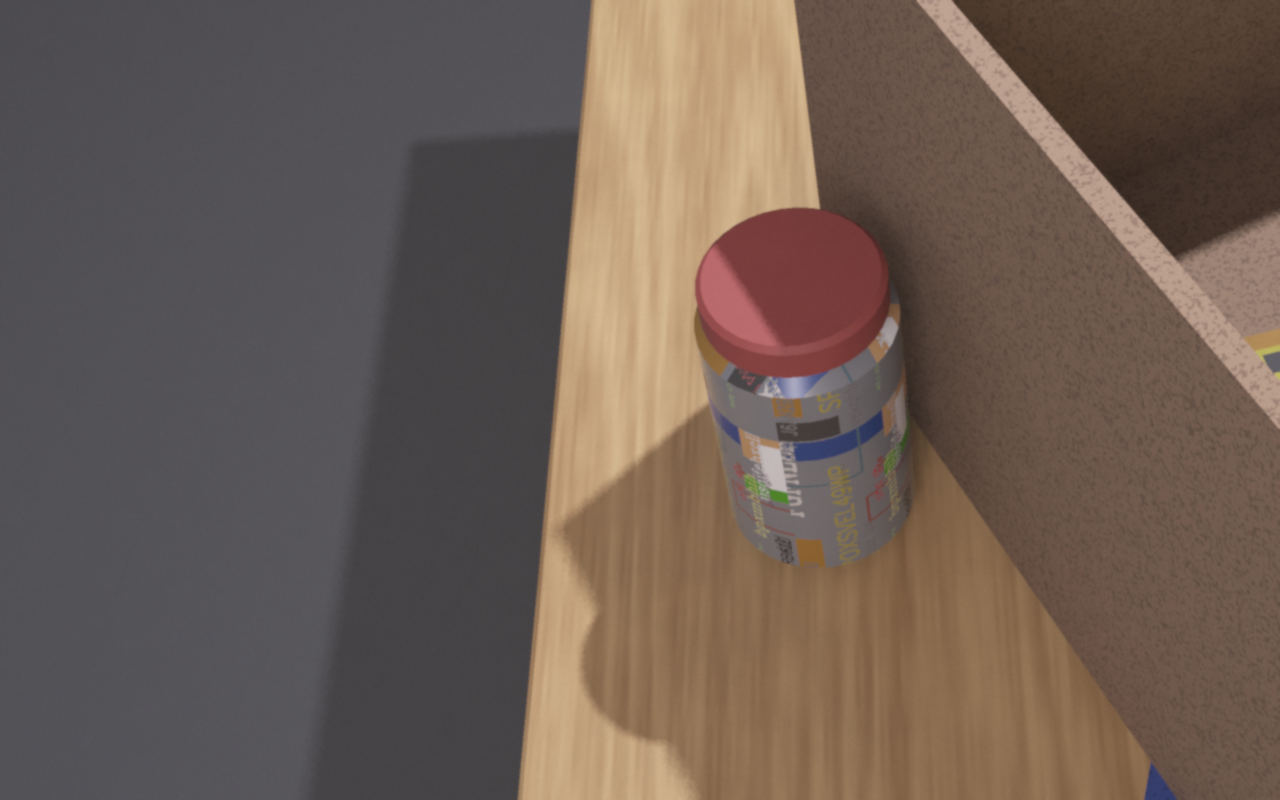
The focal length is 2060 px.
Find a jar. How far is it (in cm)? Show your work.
Position in the image: (806, 385)
Edge pixels: (708, 396), (905, 379)
Size in pixels = √((905 - 708)² + (396 - 379)²) = 198 px
Actual size ≈ 6.3 cm
Distance from the camera = focal length · actual size / size in pixels = 2060 · 6.3 / 198 = 65.5 cm
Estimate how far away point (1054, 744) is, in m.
0.662
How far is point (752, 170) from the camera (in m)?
0.836
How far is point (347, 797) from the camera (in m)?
1.564
